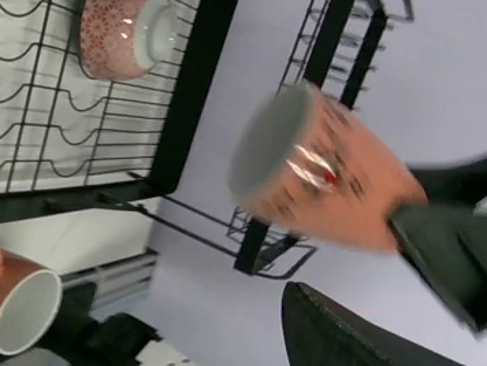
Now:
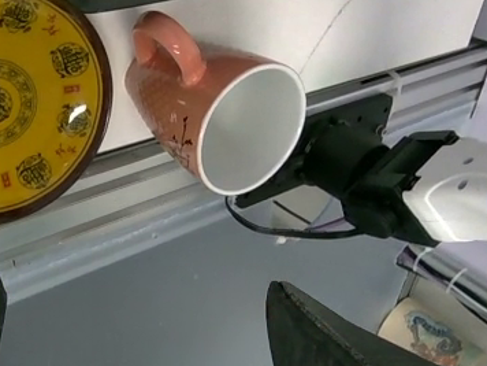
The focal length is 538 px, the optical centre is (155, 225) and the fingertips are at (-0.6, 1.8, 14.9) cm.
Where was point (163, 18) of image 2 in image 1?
out of view
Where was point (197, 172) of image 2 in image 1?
out of view
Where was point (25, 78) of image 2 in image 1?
out of view
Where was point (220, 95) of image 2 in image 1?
[14, 288]
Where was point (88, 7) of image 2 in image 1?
out of view
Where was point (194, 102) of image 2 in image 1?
out of view
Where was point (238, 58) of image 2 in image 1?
[24, 262]
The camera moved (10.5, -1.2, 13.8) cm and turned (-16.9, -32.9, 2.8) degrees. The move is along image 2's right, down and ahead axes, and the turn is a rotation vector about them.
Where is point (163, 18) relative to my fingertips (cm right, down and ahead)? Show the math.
Same point in image 1: out of view, so can't triangulate
Estimated depth: about 28.0 cm
Right of the camera = (x - centre x) * depth / focal length = (163 - 155) * 28.0 / 538 = 0.4 cm
Down from the camera = (y - centre y) * depth / focal length = (18 - 225) * 28.0 / 538 = -10.8 cm
From the fingertips = (right, down, depth) - fingertips = (0.4, -10.8, 28.0) - (-0.6, 1.8, 14.9) = (1.0, -12.6, 13.1) cm
Is that point where the fingertips would close? no
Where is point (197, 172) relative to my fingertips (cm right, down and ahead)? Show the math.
Same point in image 1: out of view, so can't triangulate
Estimated depth: about 30.5 cm
Right of the camera = (x - centre x) * depth / focal length = (197 - 155) * 30.5 / 538 = 2.4 cm
Down from the camera = (y - centre y) * depth / focal length = (172 - 225) * 30.5 / 538 = -3.0 cm
From the fingertips = (right, down, depth) - fingertips = (2.4, -3.0, 30.5) - (-0.6, 1.8, 14.9) = (3.0, -4.8, 15.6) cm
Is that point where the fingertips would close? no
